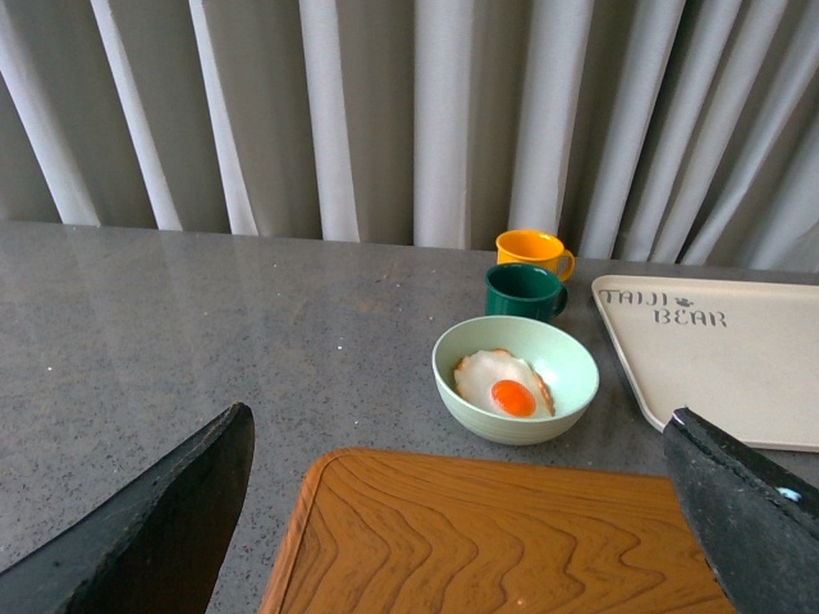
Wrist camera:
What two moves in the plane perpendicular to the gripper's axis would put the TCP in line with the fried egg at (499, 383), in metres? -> Go 0.066 metres to the right and 0.188 metres down.
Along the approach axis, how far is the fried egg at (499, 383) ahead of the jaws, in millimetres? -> I'd say 256 millimetres.
